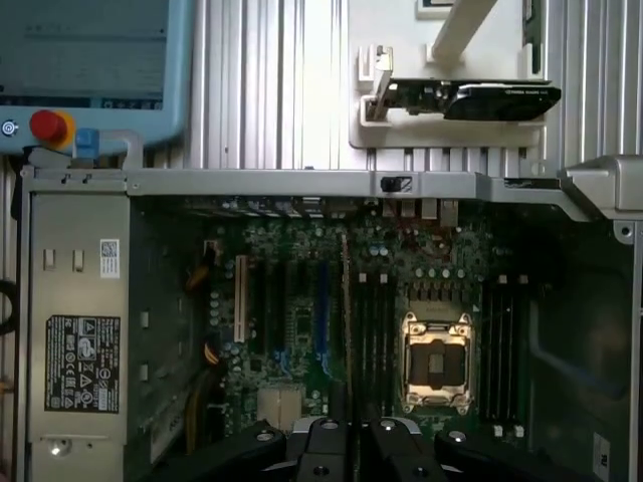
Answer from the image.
From the camera, how far is the surface at (183, 57) (millimeters)? No need to be exact. Tell me briefly.
Estimated at 387 mm.
More than 610 mm between the camera and the surface at (151, 416)?
no
Pick the nearer of the surface at (293, 410) and the surface at (118, 238). Tell me briefly.
The surface at (118, 238), I think.
Quick check: how far is the surface at (450, 420) from the surface at (293, 410) (millimeters)? No need to be exact. Tell me briefly.
159 mm or so.
